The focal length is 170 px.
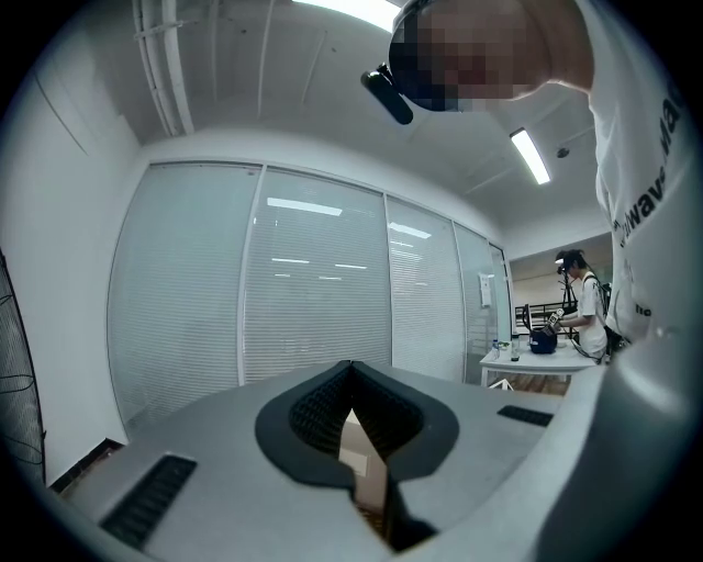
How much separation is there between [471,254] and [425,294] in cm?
131.9

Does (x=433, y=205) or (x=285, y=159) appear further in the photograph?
(x=433, y=205)

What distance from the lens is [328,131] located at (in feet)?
4.801

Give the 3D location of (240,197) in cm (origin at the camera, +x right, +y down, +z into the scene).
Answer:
(-83.3, -61.5, 101.6)

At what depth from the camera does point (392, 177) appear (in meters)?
1.705

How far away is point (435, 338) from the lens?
1.580 m

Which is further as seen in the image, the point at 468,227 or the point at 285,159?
the point at 468,227

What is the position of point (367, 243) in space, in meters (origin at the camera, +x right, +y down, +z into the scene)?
(0.127, -0.312, 1.386)

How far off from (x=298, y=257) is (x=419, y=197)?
163.6 centimetres

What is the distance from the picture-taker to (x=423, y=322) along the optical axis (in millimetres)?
1532

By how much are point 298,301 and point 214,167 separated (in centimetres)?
129.5

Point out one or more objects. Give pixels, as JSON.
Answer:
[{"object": "folder", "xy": [360, 452]}]

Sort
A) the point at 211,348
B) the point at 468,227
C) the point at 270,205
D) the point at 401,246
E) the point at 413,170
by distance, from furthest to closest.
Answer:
the point at 468,227
the point at 413,170
the point at 401,246
the point at 270,205
the point at 211,348

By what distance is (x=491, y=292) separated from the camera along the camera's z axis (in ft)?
7.661

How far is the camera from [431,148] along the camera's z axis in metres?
2.183

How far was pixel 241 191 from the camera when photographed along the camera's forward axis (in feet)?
3.354

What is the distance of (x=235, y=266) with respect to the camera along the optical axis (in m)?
0.947

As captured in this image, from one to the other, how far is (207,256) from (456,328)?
249.3cm
